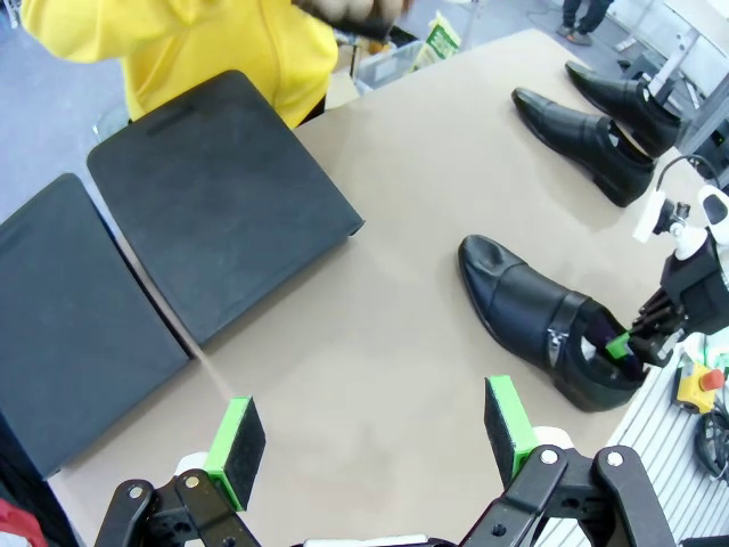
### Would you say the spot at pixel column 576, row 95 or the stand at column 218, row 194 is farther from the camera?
the spot at pixel column 576, row 95

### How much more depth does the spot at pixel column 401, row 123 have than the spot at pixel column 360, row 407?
0.168 m

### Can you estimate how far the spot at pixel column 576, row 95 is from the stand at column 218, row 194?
0.708 m

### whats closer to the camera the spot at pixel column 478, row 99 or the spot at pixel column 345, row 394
the spot at pixel column 345, row 394

